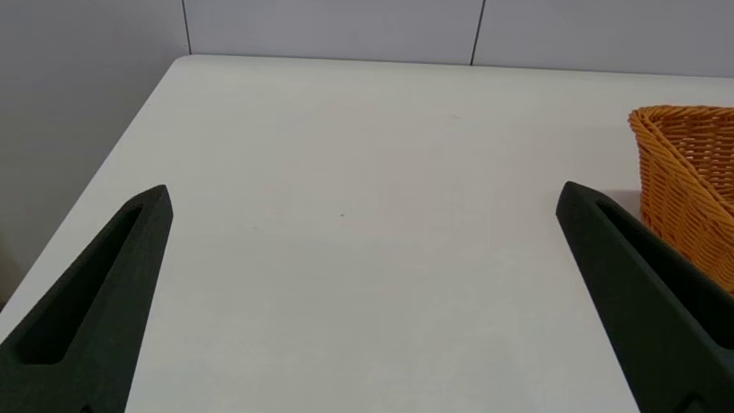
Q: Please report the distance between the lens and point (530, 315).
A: approx. 38.5 cm
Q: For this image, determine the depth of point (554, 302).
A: approx. 39.8 cm
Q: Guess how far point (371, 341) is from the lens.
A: approx. 35.0 cm
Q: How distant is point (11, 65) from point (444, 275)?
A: approx. 66.7 cm
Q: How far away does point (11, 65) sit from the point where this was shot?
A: approx. 68.4 cm
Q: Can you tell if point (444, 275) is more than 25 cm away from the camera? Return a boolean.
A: true
